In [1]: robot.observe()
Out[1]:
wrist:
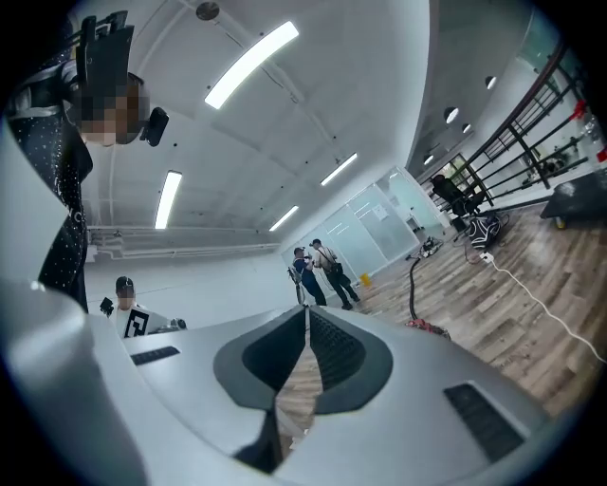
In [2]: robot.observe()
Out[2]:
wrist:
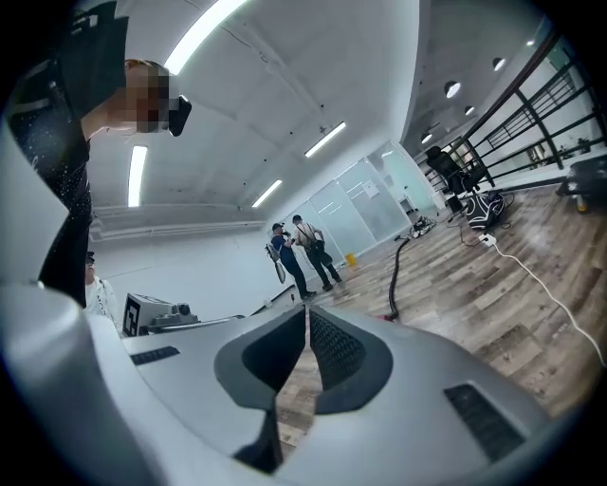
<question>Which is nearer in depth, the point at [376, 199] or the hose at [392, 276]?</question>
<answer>the hose at [392, 276]</answer>
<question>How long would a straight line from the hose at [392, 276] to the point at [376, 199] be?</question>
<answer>about 3.02 m</answer>
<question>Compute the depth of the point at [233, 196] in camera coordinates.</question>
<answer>about 4.57 m</answer>
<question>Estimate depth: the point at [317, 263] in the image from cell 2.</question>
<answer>about 2.81 m</answer>
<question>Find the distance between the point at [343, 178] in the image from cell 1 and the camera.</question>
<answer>about 4.66 m</answer>
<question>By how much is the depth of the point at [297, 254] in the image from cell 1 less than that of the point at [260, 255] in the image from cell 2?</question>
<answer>1.92 m</answer>
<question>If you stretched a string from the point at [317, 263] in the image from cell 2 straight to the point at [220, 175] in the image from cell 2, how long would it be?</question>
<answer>about 3.52 m</answer>
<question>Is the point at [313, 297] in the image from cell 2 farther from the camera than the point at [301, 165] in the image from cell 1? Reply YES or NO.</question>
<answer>NO</answer>
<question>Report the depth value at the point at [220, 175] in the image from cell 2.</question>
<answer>about 3.46 m</answer>
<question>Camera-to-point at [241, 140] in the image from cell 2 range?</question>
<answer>about 2.86 m</answer>
